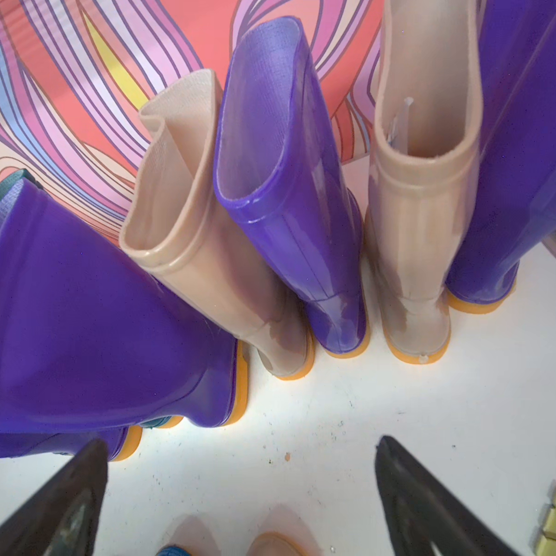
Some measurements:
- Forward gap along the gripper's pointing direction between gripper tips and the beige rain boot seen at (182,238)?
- 7.5 centimeters
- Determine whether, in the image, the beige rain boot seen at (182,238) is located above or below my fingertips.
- above
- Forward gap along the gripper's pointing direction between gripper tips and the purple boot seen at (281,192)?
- 8.0 centimeters
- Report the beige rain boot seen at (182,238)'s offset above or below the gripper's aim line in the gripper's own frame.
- up 3.8 centimeters
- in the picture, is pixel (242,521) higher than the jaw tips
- no
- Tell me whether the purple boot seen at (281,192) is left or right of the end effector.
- right
